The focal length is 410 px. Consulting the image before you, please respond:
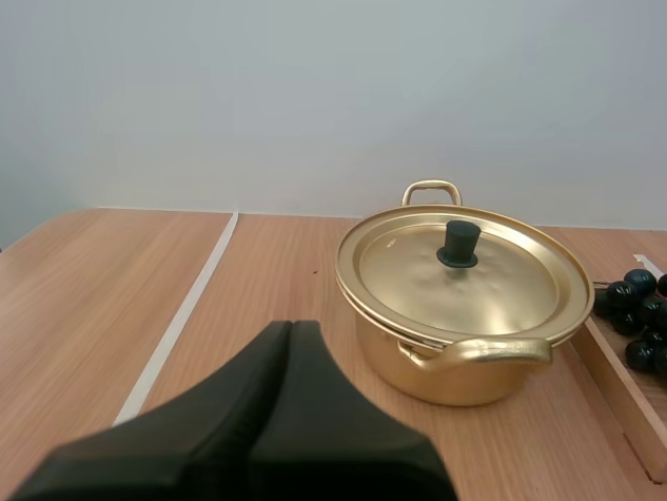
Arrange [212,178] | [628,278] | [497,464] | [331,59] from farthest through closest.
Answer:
[212,178]
[331,59]
[628,278]
[497,464]

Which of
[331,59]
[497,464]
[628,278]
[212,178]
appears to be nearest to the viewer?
[497,464]

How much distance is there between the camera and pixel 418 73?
412 mm

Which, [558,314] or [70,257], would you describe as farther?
[70,257]

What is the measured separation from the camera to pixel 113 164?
0.487m

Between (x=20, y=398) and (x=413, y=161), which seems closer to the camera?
(x=20, y=398)

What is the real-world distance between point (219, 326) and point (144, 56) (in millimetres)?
292

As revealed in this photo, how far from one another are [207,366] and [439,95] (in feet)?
1.117

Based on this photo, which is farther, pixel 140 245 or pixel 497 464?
pixel 140 245

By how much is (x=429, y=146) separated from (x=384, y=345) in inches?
10.73

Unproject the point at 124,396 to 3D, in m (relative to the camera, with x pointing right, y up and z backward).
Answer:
(-0.140, -0.097, -0.275)

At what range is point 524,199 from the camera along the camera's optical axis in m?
0.474

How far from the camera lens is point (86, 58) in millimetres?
426

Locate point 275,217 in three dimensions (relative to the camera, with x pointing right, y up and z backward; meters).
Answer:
(-0.071, 0.040, -0.505)

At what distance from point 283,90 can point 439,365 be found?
1.092ft

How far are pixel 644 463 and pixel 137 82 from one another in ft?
1.749

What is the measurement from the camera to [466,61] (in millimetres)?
403

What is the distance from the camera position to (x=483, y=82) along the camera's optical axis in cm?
41.2

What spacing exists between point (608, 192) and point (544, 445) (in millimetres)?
341

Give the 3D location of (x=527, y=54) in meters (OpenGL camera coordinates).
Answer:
(0.191, 0.193, -0.395)

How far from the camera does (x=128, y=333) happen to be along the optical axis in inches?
12.85

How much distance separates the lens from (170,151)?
1.555 feet

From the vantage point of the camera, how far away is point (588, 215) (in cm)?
47.7
